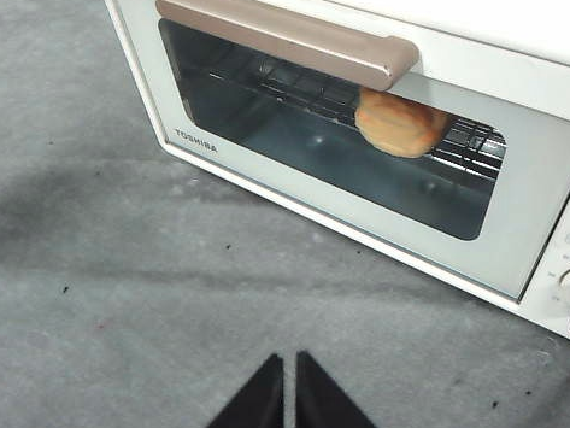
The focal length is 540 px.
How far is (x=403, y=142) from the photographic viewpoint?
296 mm

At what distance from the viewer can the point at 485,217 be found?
0.955ft

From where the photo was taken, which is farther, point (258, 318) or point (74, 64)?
point (74, 64)

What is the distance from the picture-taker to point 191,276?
398 mm

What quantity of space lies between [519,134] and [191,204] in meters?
0.273

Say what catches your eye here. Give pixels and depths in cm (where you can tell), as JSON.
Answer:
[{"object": "bread", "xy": [401, 124]}, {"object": "closed oven", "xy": [518, 212], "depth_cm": 27.2}]

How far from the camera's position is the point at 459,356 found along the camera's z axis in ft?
1.120

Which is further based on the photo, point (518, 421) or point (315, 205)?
point (315, 205)

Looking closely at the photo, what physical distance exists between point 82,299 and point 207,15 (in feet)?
0.743

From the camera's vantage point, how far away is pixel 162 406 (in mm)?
337

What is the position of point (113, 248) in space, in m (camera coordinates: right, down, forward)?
(-0.133, 0.027, 0.421)

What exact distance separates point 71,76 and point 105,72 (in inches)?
1.39

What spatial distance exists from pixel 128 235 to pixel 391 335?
8.51 inches

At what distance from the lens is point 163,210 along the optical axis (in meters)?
0.442

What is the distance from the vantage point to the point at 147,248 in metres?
0.418

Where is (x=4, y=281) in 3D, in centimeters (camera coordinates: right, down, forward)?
(-21.1, 5.1, 40.9)

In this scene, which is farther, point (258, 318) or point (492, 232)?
point (258, 318)

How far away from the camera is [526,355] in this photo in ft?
1.110
